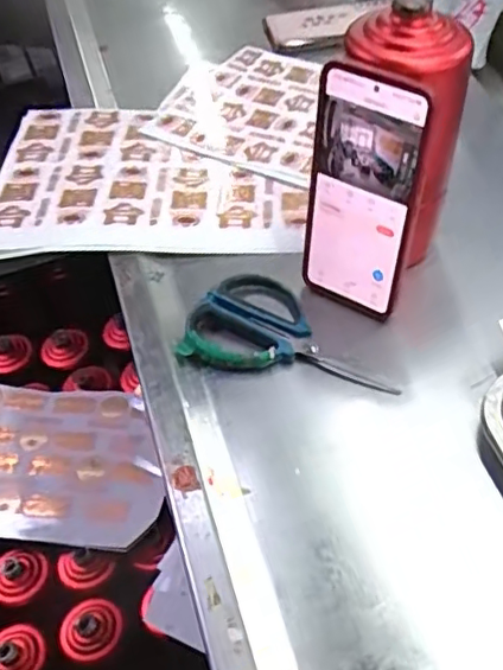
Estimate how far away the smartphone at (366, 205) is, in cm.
47.1
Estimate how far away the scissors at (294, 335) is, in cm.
50.3
